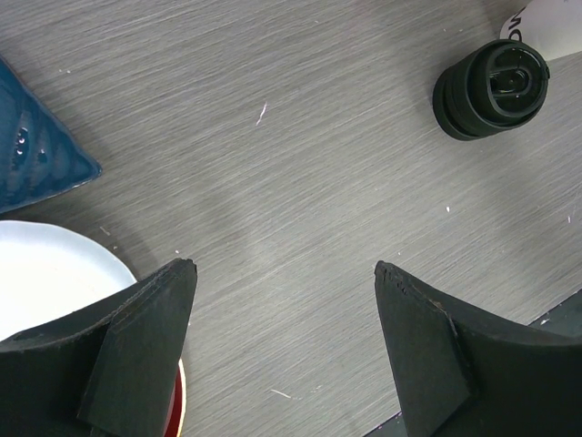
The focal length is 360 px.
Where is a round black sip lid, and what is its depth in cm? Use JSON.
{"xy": [494, 91], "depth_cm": 34.2}
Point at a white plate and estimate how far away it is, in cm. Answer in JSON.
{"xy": [57, 272], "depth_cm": 30.4}
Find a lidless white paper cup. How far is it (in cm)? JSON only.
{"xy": [548, 25], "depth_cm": 36.4}
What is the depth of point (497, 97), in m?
0.342
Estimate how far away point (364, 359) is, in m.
0.402
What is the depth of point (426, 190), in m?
0.408
